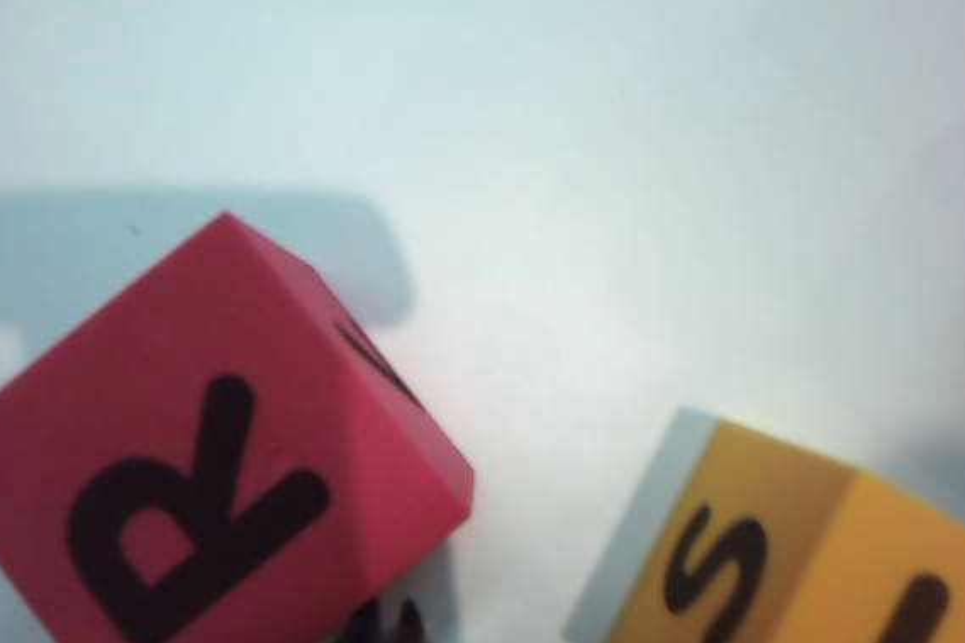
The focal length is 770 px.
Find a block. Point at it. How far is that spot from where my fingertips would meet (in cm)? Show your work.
Where the fingertips would meet: pixel (387, 631), depth ≈ 9.5 cm
Block: pixel (212, 472), depth ≈ 9.9 cm
Ahead = object depth - fingertip depth = 9.9 - 9.5 = 0.4 cm
Right of the fingertips ≈ -2.3 cm
Down from the fingertips ≈ -1.9 cm
Total distance = √(ahead² + right² + down²) = √(0.4² + (-2.3)² + (-1.9)²) = 3.0 cm
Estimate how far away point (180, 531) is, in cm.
9.9
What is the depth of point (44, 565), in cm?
9.9
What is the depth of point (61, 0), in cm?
14.7
